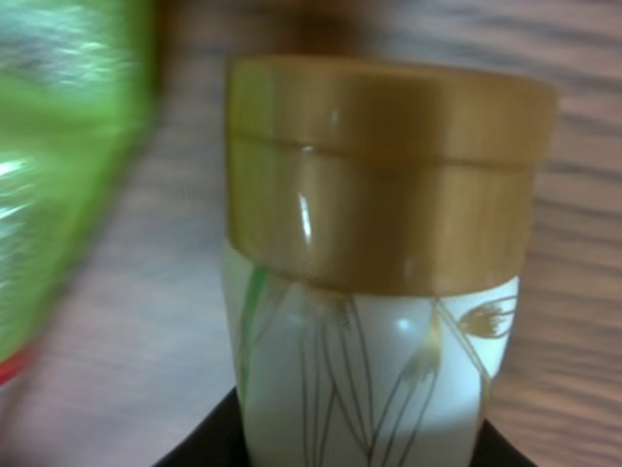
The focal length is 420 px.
> From the camera's view, is the green packet at column 25, row 195 to the left of my hand? True or false?
true
> Which way in the image, up or down, should the robot move the green packet at column 25, row 195 to put it at the white tube at column 368, row 375?
down
> Which way across the photo must the green packet at column 25, row 195 be dragged so that it reaches the white tube at column 368, row 375? Answer right or left.
right
> The green packet at column 25, row 195 is fixed in place. Closer to the camera or farther from it: which way does the white tube at column 368, row 375 have to go to reach it?
farther
